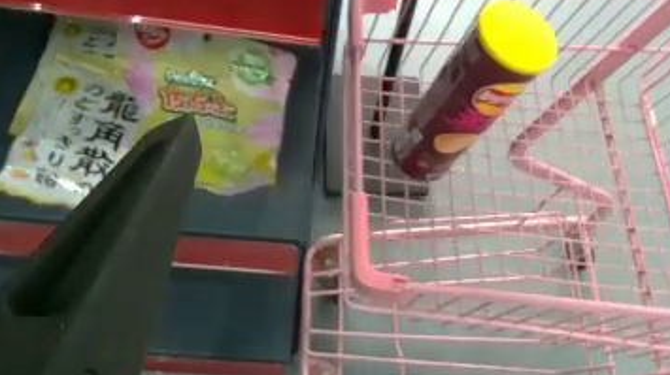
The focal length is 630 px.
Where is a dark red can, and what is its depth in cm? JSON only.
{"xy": [504, 55], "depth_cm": 48.3}
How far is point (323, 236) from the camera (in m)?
1.100
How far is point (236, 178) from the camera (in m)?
0.681
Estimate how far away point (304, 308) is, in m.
1.046
